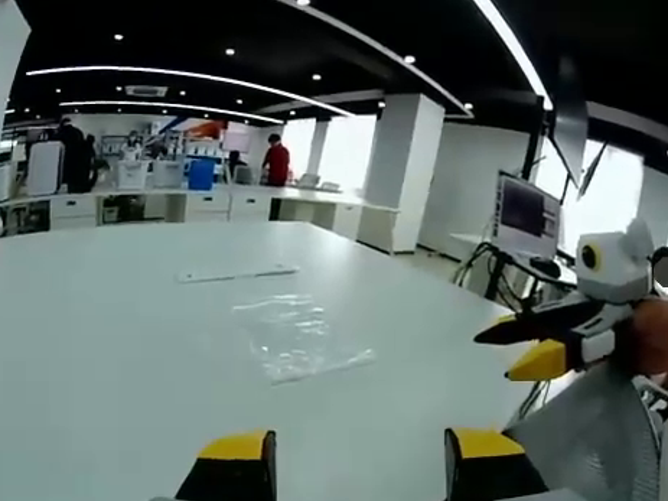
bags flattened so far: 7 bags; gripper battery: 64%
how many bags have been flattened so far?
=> 7 bags have been flattened so far.
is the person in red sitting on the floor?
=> No, they're upright.
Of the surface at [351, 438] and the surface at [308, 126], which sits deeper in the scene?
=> the surface at [308, 126]
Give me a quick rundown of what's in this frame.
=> A wide-angle view across a big white table in a bright lab or office with a black ceiling and strip lights. A clear plastic bag lies on the table, with black and yellow gripper tips at the bottom edge and another gripper held at the right. Further back are a cluttered counter, a few people and a screen on a stand.
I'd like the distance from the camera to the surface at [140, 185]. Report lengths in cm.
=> 205 centimeters
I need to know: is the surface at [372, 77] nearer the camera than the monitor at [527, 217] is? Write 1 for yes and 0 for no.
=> 0
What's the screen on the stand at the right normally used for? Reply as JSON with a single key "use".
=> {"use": "showing images or information from a computer"}
